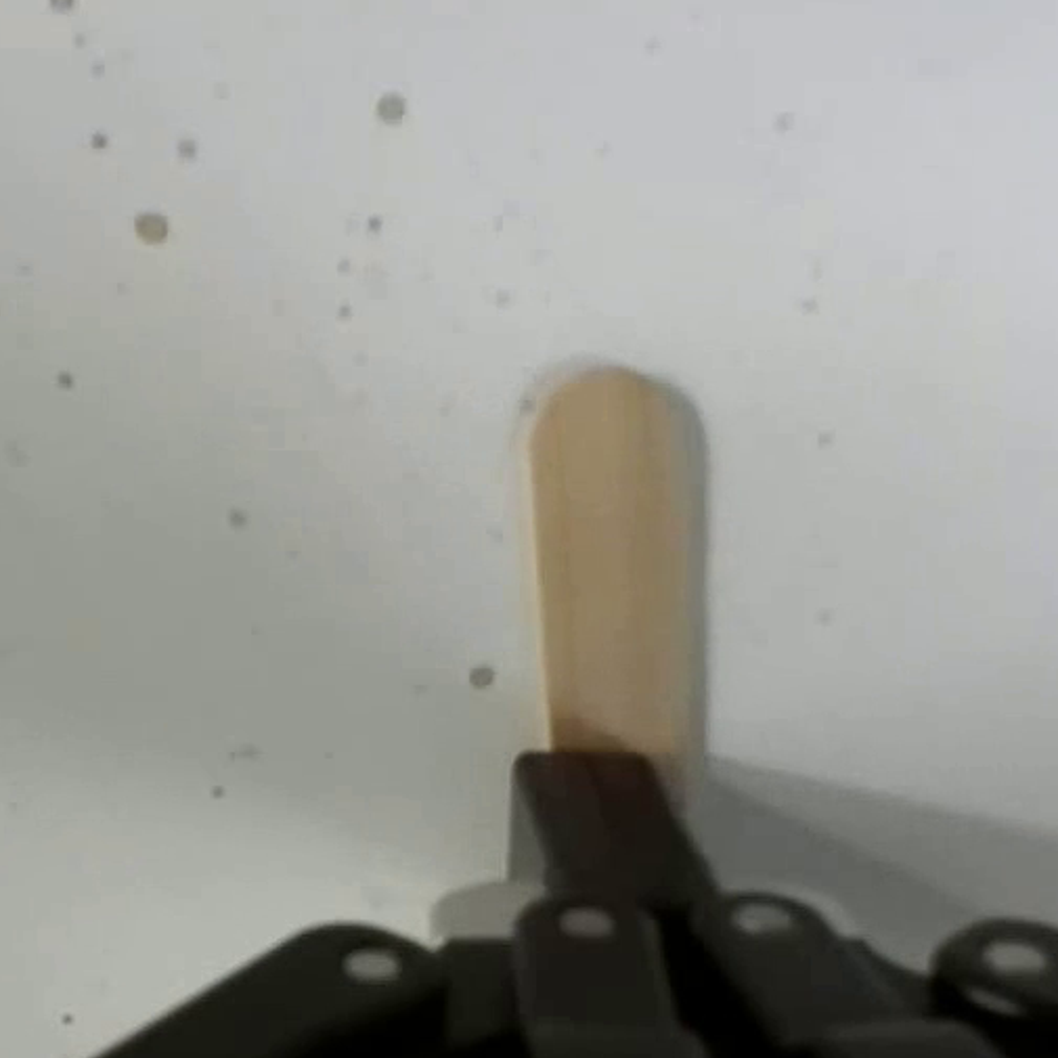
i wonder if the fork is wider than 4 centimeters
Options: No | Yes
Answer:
No
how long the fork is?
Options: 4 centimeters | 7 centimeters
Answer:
4 centimeters
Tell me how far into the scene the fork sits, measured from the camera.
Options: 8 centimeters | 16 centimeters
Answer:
16 centimeters
